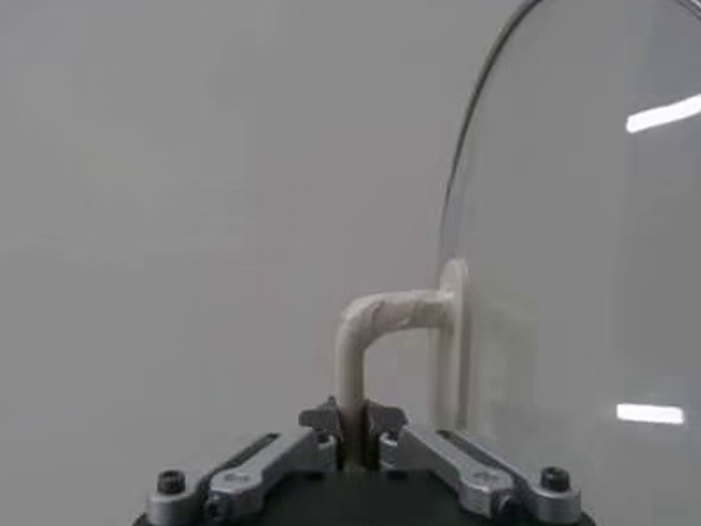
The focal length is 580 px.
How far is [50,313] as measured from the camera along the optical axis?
56.6cm

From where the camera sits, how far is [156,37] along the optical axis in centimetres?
62.5

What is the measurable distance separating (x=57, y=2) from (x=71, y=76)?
0.096m

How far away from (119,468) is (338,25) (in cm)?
49.0

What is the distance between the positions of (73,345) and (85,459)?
0.112 metres

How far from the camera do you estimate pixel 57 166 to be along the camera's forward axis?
59.8cm

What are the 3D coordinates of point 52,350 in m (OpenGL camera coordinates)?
(-0.299, -0.087, -0.559)

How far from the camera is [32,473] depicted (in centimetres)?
53.9

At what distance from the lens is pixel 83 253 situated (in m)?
0.578

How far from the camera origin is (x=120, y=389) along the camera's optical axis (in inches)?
21.74

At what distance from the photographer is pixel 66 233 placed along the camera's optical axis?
1.912 feet

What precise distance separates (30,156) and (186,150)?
0.173 metres

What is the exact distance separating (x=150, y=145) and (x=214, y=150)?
7.1cm

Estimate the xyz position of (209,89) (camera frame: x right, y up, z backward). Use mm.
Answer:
(-149, 182, -605)

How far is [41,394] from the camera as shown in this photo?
553 millimetres

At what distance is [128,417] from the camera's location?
0.548 meters

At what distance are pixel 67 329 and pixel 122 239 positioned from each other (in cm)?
10.5

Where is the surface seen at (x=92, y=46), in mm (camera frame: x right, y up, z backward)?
(-284, 237, -626)
